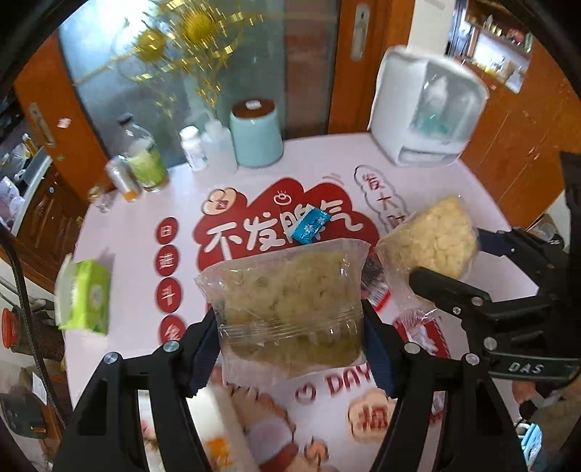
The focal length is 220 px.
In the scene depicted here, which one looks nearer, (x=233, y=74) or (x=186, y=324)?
(x=186, y=324)

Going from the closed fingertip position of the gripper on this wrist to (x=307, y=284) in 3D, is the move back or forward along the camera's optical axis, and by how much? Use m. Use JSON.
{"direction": "back", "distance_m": 0.031}

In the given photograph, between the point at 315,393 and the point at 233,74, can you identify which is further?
the point at 233,74

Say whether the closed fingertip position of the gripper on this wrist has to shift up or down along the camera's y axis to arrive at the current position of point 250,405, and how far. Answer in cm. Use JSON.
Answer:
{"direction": "down", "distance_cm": 18.3}

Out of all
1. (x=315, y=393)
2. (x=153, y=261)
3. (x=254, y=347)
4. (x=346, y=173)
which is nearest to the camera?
(x=254, y=347)

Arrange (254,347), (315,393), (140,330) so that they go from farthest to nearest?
(140,330) → (315,393) → (254,347)

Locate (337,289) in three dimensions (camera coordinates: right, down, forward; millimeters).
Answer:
(23, 20, 101)

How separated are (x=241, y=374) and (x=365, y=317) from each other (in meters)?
0.065

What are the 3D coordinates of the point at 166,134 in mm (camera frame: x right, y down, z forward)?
(-299, -272, 437)

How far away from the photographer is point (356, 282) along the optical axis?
0.348ft

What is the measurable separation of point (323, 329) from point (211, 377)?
259 millimetres

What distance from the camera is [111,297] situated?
315 millimetres

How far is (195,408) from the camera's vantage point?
0.236 meters

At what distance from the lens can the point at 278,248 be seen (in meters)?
0.370

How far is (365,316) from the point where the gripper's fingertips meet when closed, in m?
0.049

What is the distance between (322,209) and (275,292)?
334mm

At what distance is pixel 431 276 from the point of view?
109 millimetres

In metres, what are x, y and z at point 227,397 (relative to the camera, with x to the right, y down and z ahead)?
(-0.085, 0.209, 0.248)

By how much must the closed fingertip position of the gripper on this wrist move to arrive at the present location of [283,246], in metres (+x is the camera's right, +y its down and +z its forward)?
(-0.010, -0.034, 0.241)

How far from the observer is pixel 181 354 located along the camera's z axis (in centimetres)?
7.0

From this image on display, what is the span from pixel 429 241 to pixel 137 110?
581mm

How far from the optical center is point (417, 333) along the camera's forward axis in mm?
294

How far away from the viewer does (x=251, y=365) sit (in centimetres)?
9.2

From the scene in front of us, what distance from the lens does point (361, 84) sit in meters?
0.434

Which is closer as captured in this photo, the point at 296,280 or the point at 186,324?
the point at 296,280

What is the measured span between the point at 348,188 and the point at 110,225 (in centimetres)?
54.9

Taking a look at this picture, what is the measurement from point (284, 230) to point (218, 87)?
353mm
